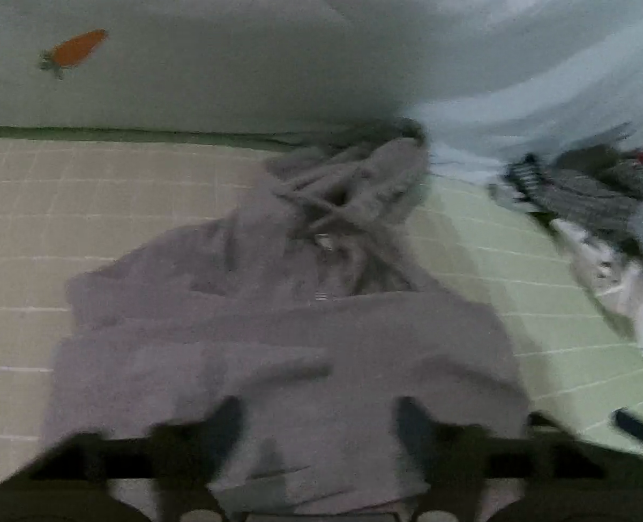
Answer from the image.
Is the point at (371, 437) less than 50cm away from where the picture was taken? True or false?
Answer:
True
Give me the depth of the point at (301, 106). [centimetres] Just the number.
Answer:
39
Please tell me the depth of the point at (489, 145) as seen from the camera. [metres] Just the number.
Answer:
0.52
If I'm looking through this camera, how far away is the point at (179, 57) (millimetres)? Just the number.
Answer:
306
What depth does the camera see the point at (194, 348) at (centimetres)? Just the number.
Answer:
23
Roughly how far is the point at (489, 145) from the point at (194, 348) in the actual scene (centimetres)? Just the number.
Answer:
47
